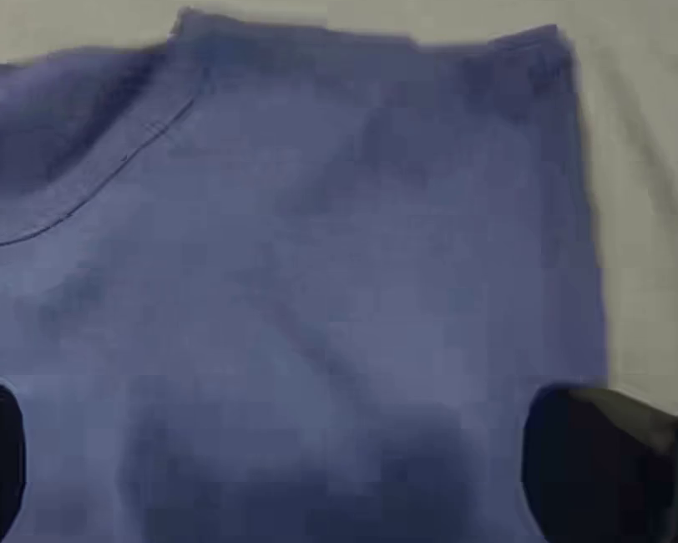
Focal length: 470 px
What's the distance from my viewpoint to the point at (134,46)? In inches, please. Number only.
7.5

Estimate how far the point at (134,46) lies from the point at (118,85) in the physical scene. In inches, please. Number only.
1.1

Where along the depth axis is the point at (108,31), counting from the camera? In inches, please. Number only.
7.6

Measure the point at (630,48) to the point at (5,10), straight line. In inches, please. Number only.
14.4

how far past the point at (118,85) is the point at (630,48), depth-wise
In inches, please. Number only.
1.5

